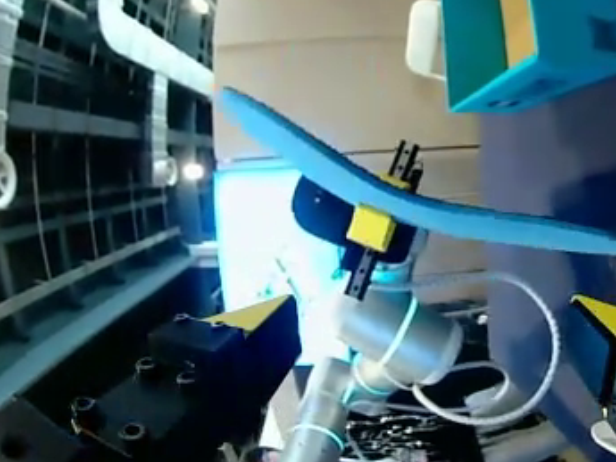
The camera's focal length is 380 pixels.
**Question:** how far is it the spot at pixel (591, 154) to the spot at pixel (215, 350)
(in cm) No need to be exact. Just the number.
**Answer:** 53

**Question:** Which is closer: the spot at pixel (582, 106), the spot at pixel (379, 56)?
**Answer:** spot at pixel (582, 106)

**Question:** The spot at pixel (591, 154) or the spot at pixel (156, 159), which one's closer?
**Answer:** spot at pixel (591, 154)

**Question:** is the spot at pixel (325, 382) nearer to camera compared to the spot at pixel (379, 91)
True or false?
**Answer:** True

**Question:** Please estimate how far the spot at pixel (379, 91) lies from the spot at pixel (325, 382). (in cm) No need to be exact. Just the number.
**Answer:** 172

**Question:** How far is the spot at pixel (215, 350) from where the picture was taken? (in cm) No need to be exact. Just the number.
**Answer:** 8

**Question:** What is the distance between the spot at pixel (156, 159) and the spot at pixel (379, 56), measured point to point? (in cm) No need to be exact. Just the number.
**Answer:** 469

